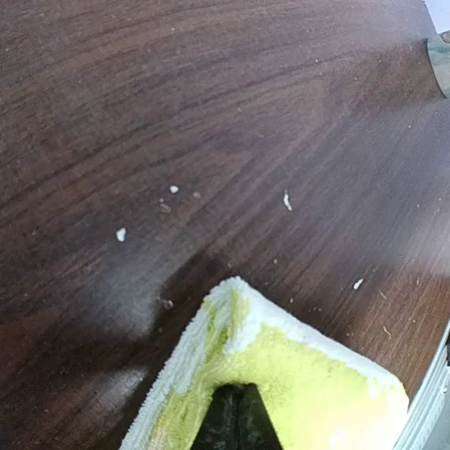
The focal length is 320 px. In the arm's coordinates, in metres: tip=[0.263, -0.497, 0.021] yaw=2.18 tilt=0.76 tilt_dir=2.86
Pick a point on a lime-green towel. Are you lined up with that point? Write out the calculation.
Lime-green towel: pixel (328, 397)
Where the gripper would land if lowered vertically: (212, 382)
Gap right in the picture ~ 0.030 m
Gap up in the picture ~ -0.005 m
Picture right, in the arm's axes = (cos(yaw), sin(yaw)) = (cos(2.18), sin(2.18)) = (-0.572, 0.820)
Picture up, in the arm's axes = (-sin(yaw), cos(yaw)) = (-0.820, -0.572)
Move = gap right * picture right + gap up * picture up = 0.030 * (-0.572, 0.820) + (-0.005) * (-0.820, -0.572) = (-0.013, 0.027) m
Target = tip + move = (0.263, -0.497) + (-0.013, 0.027) = (0.250, -0.470) m
Length of the move = sqrt((-0.013)**2 + 0.027**2) = 0.030 m
Lined up (within 0.02 m)? 0.030 >= 0.02, so no
